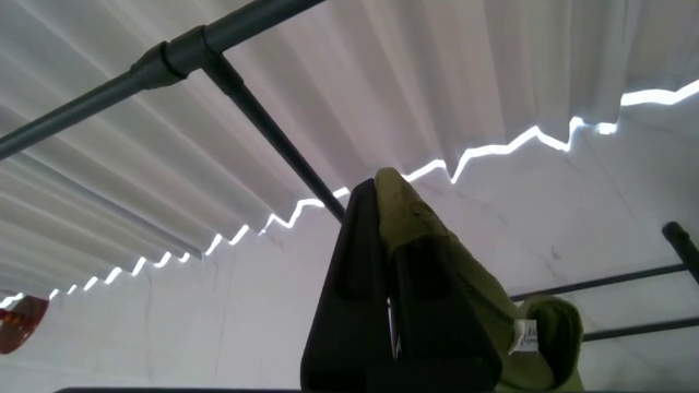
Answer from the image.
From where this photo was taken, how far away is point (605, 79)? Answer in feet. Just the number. 3.8
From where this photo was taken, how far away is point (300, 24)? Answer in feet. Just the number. 3.3
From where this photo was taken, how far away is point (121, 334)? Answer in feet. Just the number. 5.8
